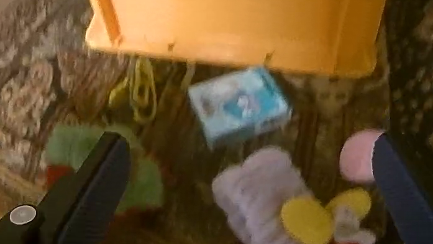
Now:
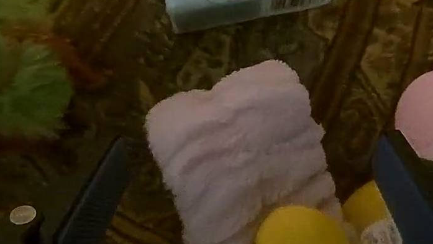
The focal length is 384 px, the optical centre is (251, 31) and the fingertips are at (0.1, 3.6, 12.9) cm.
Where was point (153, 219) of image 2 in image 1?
out of view
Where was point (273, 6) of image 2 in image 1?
[261, 126]
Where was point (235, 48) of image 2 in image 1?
[245, 152]
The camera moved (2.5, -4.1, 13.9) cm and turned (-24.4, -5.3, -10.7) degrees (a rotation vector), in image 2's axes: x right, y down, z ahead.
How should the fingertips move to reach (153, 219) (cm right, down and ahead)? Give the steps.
Match in image 1: out of view, so can't triangulate
Depth by eye ≈ 13.8 cm
Right of the camera ≈ -4.0 cm
Down from the camera ≈ 7.6 cm
From the fingertips = (right, down, depth) − fingertips = (-4.0, 7.6, 13.8) − (0.1, 3.6, 12.9) = (-4.1, 4.0, 0.9) cm
Between the fingers? no
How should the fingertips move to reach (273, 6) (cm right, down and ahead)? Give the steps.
Match in image 1: (261, 126)
Lens distortion: small
With the camera's turn undone = (261, 126) rotated by (24.4, 5.3, 10.7) degrees = (294, -36)
Parallax in y = -36 − 6 = -42 px
Pixels from centre = -36 − 31 = -67 px
Depth = (focal length × move down − pixels from centre × move ahead) / parallax = (384 × (-4.1) − (-67) × 13.9) / (-42) = (-1574.4 − (-931.3)) / (-42) = -643.1 / (-42) = 15.3 cm
Right of the camera = (x − centre x) × depth / focal length = (273 − 251) × 15.3 / 384 = 0.9 cm
Down from the camera = (y − centre y) × depth / focal length = (6 − 31) × 15.3 / 384 = -1.0 cm
From the fingertips = (right, down, depth) − fingertips = (0.9, -1.0, 15.3) − (0.1, 3.6, 12.9) = (0.8, -4.6, 2.4) cm
Between the fingers? no
